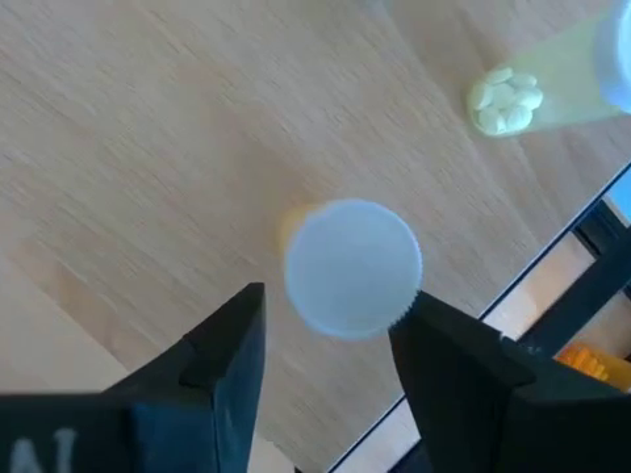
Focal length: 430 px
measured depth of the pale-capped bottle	7.6 cm
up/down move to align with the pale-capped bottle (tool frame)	2.3 cm up
